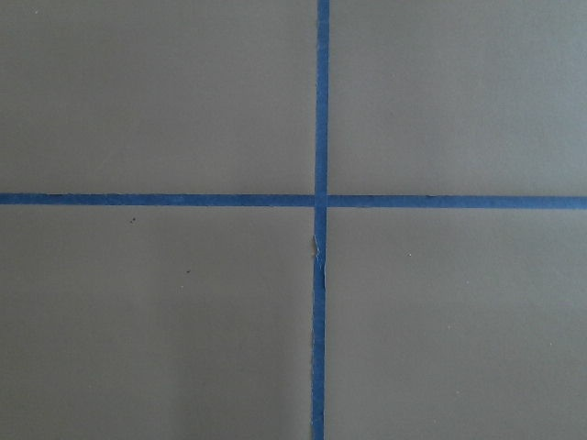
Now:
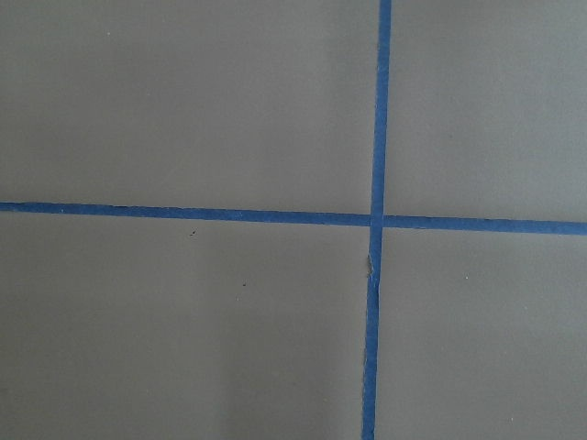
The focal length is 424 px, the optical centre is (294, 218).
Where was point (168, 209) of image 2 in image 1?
[105, 196]
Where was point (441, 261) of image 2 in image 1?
[385, 239]
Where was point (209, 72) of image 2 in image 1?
[145, 52]
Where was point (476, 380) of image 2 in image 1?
[422, 356]
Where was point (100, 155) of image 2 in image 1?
[31, 141]
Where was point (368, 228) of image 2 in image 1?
[312, 209]
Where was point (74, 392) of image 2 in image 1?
[12, 392]
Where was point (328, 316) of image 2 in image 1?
[275, 299]
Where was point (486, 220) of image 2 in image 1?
[428, 197]
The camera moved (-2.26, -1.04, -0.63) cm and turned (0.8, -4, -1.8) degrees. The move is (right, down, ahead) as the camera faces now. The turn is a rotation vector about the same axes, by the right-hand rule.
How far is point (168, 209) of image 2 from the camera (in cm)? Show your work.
Match in image 1: (105, 196)
Lens distortion: small
Corrected for the turn = (105, 196) rotated by (-0.8, 4, 1.8) degrees = (140, 197)
Disparity in x = 140 - 168 = -28 px
Pixels from centre = 140 - 294 = -154 px
Depth = (focal length * move right - pixels from centre * move ahead) / disparity = (424 * (-2.26) - (-154) * (-0.63)) / (-28) = (-958.24 - 97.02) / (-28) = -1055.26 / (-28) = 37.7 cm
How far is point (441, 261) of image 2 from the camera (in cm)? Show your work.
Match in image 1: (385, 239)
Lens distortion: small
Corrected for the turn = (385, 239) rotated by (-0.8, 4, 1.8) degrees = (416, 249)
Disparity in x = 416 - 441 = -25 px
Pixels from centre = 416 - 294 = 122 px
Depth = (focal length * move right - pixels from centre * move ahead) / disparity = (424 * (-2.26) - 122 * (-0.63)) / (-25) = (-958.24 - (-76.86)) / (-25) = -881.38 / (-25) = 35.3 cm
